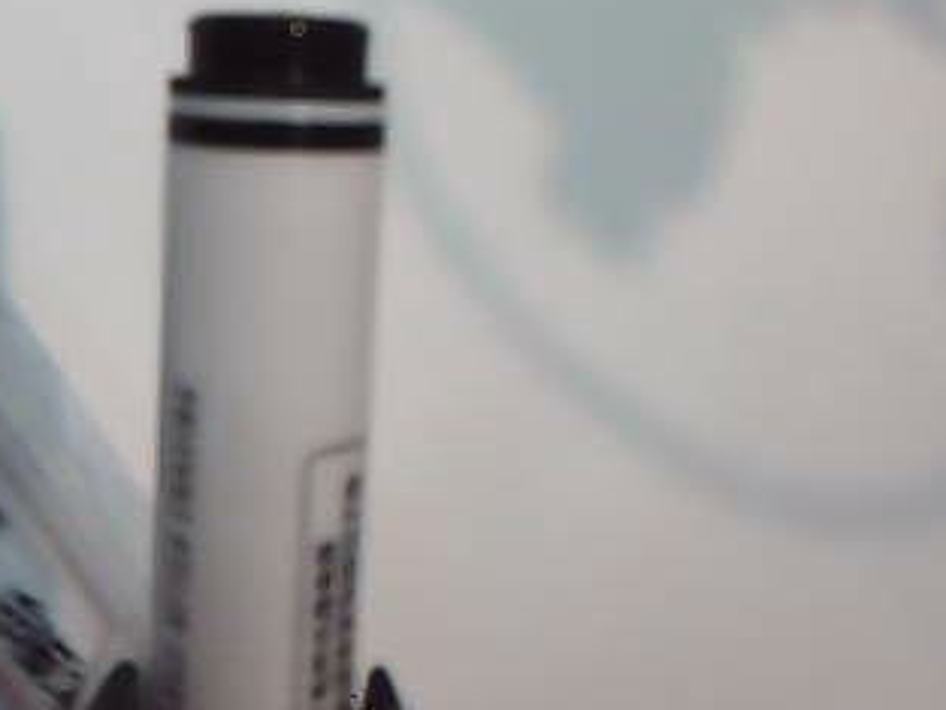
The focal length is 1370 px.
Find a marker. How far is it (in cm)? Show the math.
Pixel: (273, 104)
Edges: (162, 454), (361, 464)
Size in pixels = √((361 − 162)² + (464 − 454)²) = 199 px
True size ≈ 1.3 cm
Distance = focal length × true size / size in pixels = 1370 × 1.3 / 199 = 8.9 cm
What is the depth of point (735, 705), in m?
0.248
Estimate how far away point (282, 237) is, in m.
0.087
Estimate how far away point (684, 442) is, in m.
0.255
